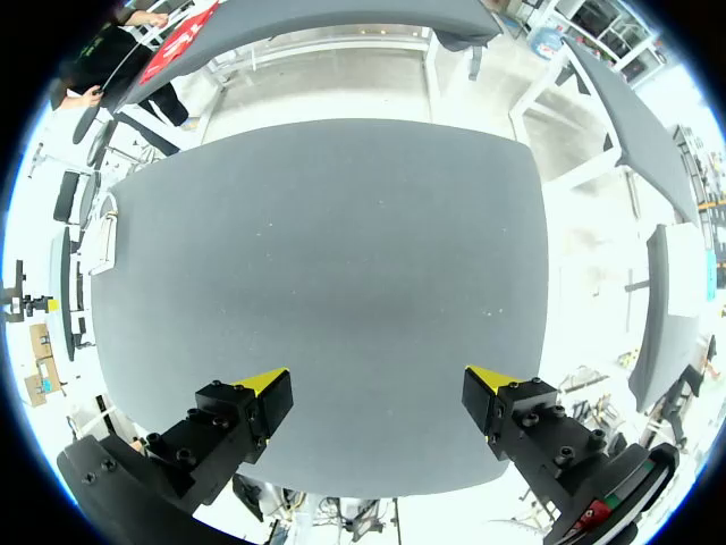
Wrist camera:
Q: What depth does the camera see the spot at pixel (388, 351) at?
A: 0.328 metres
Q: What depth does the camera see the spot at pixel (474, 327) at?
A: 0.328 metres
Q: What depth does the camera see the spot at pixel (182, 292) at?
A: 0.327 metres
Q: What depth does the camera see the spot at pixel (467, 87) at?
A: 1.148 metres
Q: What depth does the camera see the spot at pixel (275, 234) at?
A: 0.328 metres
Q: What depth does the camera see the spot at pixel (414, 363) at?
A: 0.328 metres
Q: I need to know: is the spot at pixel (301, 128) over 0.2 metres from the camera? Return a boolean.
A: True
Q: How distant is the spot at pixel (301, 128) from the spot at pixel (182, 292)?
A: 0.353 metres
